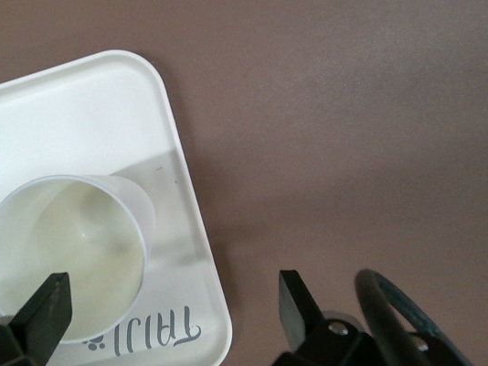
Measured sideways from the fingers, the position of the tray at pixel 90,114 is 0.059 m to the left.
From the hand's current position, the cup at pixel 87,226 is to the left.
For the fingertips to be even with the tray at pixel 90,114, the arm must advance 0.080 m.
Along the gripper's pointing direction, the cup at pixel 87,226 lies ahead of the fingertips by 0.072 m.
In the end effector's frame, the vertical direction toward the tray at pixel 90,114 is up.
